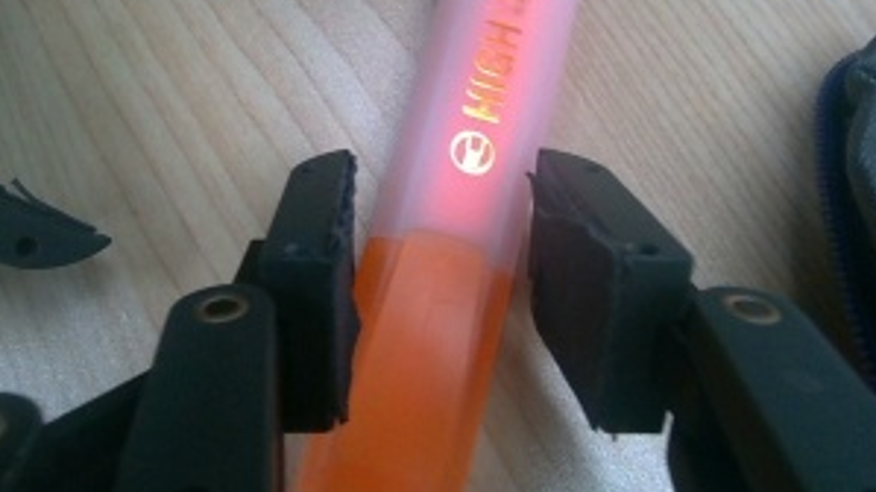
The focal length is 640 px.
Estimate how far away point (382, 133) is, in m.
0.12
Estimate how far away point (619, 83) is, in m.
0.12
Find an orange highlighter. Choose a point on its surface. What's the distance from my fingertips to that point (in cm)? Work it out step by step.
Where the fingertips would meet: pixel (438, 215), depth ≈ 11.2 cm
Orange highlighter: pixel (388, 467), depth ≈ 7.7 cm
Forward = object depth - fingertip depth = 7.7 - 11.2 = -3.5 cm
Right of the fingertips ≈ -0.9 cm
Down from the fingertips ≈ 2.8 cm
Straight-line distance = √(forward² + right² + down²) = √((-3.5)² + (-0.9)² + 2.8²) = 4.6 cm
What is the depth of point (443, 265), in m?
0.09
